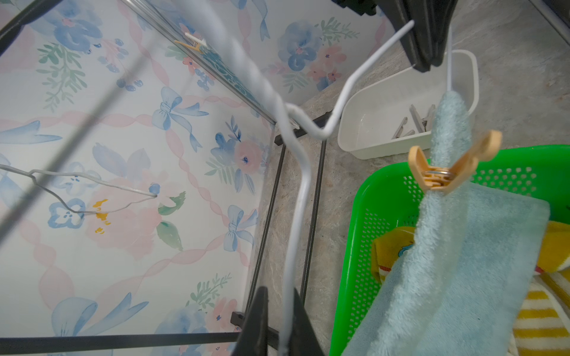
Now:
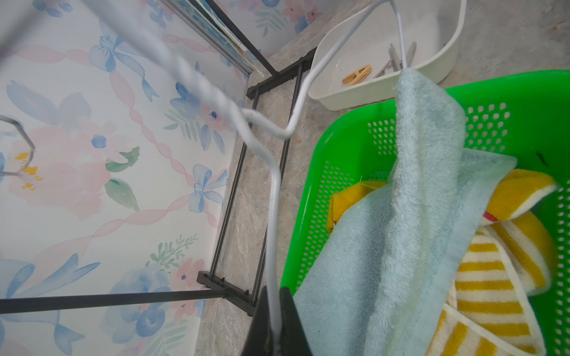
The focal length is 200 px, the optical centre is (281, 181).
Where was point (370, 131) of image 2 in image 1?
[406, 183]
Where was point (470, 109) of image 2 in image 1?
[499, 170]
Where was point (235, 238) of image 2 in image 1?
[269, 278]
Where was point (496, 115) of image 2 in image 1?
[523, 175]
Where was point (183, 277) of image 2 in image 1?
[218, 317]
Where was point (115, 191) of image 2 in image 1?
[165, 232]
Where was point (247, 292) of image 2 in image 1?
hidden
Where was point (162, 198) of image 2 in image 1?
[202, 238]
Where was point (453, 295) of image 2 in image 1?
[513, 342]
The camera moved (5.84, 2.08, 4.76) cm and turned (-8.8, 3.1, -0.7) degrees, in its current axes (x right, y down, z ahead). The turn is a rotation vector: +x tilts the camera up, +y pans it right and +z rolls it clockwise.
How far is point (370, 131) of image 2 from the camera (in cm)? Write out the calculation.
Same point in image 1: (406, 183)
Lens distortion: small
Without the rotation = (406, 183) rotated by (8.8, -3.1, 0.7) degrees = (393, 154)
Shift in x = 393 - 370 = 23 px
Pixels from centre = 393 - 281 = 112 px
Depth = (focal length * move right - pixels from centre * move ahead) / shift = (200 * 5.84 - 112 * 4.76) / 23 = (1168 - 533.12) / 23 = 634.88 / 23 = 27.6 cm
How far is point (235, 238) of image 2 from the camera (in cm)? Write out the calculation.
Same point in image 1: (269, 278)
Lens distortion: small, but non-square pixels can throw off triangulation
Estimated depth: about 53.8 cm
